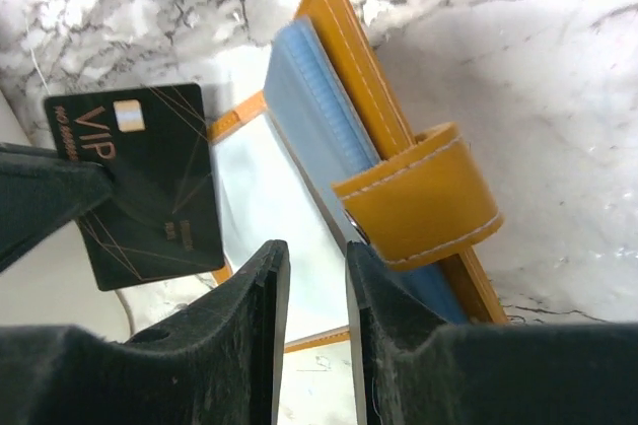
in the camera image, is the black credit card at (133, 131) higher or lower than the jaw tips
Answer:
The black credit card at (133, 131) is higher in the camera image.
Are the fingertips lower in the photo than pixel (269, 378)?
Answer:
No.
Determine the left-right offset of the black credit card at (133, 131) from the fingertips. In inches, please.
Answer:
Just about 2.7 inches left.
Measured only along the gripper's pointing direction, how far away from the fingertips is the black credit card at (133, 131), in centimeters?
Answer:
4.3 centimeters ahead.
